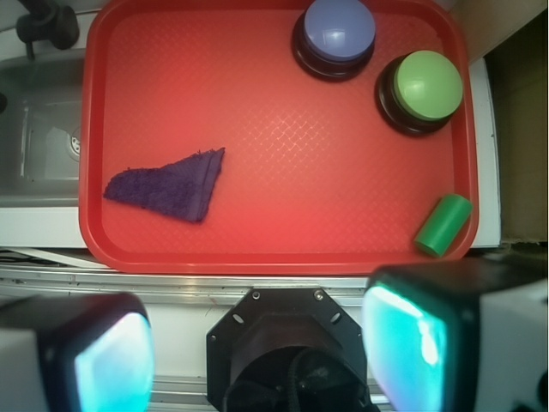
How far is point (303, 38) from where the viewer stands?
28.0cm

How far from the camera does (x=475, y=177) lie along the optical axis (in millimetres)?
287

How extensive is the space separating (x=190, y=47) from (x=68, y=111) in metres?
0.15

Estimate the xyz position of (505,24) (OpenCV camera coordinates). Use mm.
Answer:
(236, -179, 235)

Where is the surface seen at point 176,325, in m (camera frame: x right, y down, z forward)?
(-0.086, 0.117, 0.283)

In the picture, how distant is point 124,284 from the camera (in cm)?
28.1

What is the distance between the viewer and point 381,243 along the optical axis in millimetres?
291

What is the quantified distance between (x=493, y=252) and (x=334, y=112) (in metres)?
0.23

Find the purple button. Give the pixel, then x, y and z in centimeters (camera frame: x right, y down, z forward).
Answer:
(336,30), at (7.5, -17.7, 26.9)

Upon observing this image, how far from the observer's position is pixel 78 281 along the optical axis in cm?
28.2

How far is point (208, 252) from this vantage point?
288 millimetres

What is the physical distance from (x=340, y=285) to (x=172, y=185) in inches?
7.72

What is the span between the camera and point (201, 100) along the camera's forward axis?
29.6 cm

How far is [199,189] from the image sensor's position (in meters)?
0.28

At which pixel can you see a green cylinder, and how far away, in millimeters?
(443,224), 276 millimeters

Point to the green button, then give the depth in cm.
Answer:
(426, 85), 27.3 cm

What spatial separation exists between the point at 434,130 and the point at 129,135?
32.6cm

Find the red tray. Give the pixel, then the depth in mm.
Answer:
[275, 257], 287 mm

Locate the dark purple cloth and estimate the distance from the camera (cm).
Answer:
[171,185], 28.1 cm
